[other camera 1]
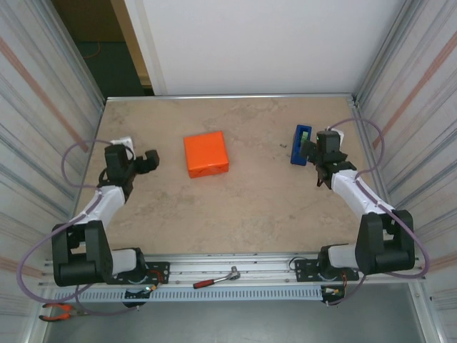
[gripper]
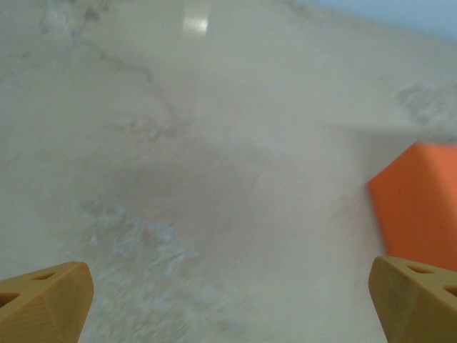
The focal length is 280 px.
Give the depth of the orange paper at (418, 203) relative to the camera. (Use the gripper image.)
8.0 inches
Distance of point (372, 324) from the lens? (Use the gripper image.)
7.9 inches
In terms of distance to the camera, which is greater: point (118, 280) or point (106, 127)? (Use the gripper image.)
Point (106, 127)
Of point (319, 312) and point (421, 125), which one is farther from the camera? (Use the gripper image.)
Point (421, 125)
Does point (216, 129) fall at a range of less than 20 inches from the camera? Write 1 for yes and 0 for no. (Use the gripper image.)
1
